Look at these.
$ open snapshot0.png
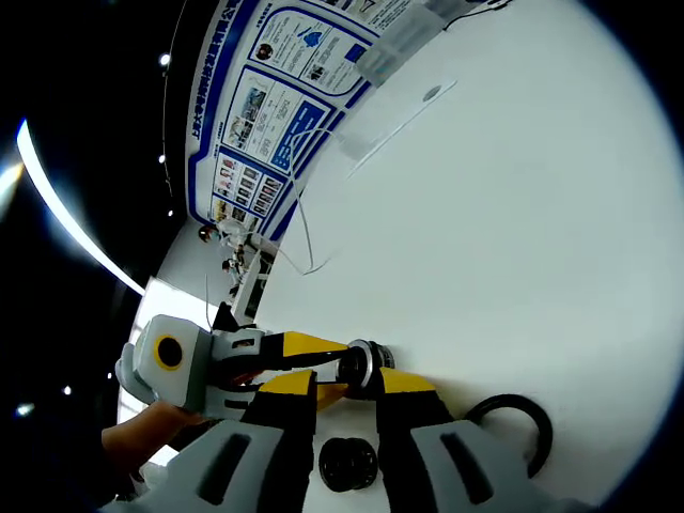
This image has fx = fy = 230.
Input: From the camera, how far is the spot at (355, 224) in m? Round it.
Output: about 0.3 m
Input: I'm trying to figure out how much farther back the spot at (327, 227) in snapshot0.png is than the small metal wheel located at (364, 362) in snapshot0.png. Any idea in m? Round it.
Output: about 0.3 m
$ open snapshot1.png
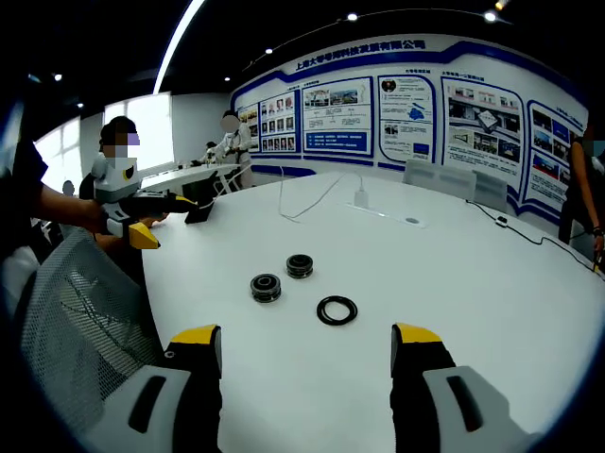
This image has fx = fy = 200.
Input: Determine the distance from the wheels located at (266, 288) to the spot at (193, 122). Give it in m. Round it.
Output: about 4.7 m
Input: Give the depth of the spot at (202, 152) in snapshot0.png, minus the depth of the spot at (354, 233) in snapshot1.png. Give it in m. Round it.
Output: 1.9 m
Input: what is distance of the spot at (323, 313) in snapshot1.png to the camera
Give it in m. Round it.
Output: about 0.2 m
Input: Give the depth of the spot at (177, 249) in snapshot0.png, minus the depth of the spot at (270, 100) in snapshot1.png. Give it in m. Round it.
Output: 0.7 m
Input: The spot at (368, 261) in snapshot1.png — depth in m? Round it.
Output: about 0.3 m
